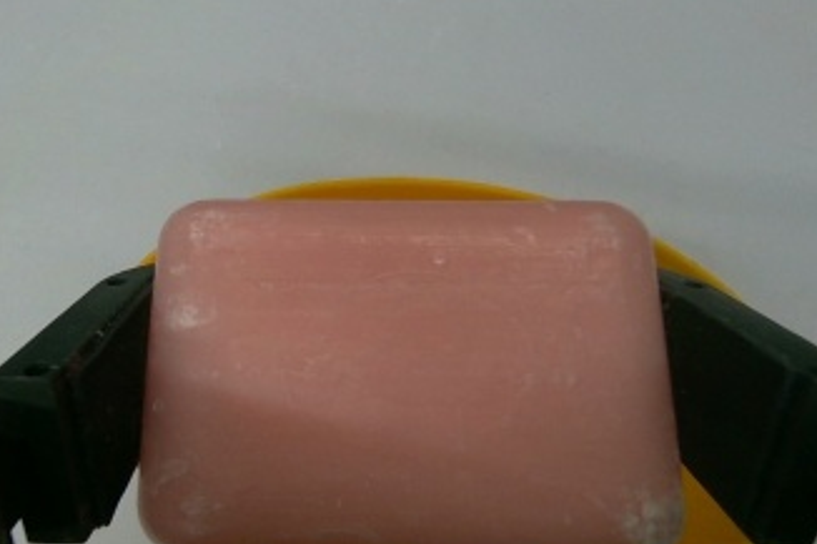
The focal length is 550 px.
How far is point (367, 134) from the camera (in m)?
0.18
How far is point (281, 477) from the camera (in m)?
0.07
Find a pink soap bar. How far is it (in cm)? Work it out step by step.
Location: (407, 407)
Edges: (149, 381), (667, 381)
Size in pixels = 667 - 149 = 518 px
True size: about 7.3 cm
Distance = focal length * true size / size in pixels = 550 * 7.3 / 518 = 7.8 cm
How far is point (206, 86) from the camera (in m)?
0.20
